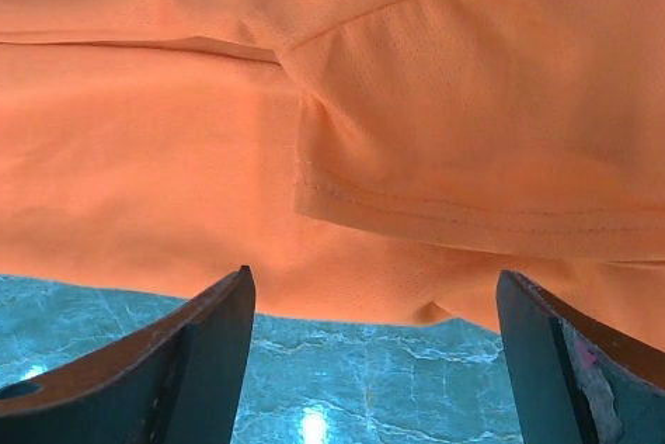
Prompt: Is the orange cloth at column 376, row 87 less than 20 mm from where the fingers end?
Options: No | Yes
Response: No

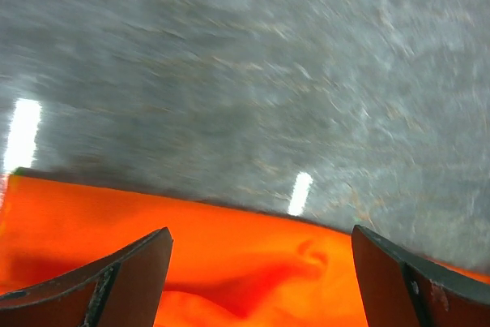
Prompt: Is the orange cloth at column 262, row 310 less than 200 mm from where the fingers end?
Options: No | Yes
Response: Yes

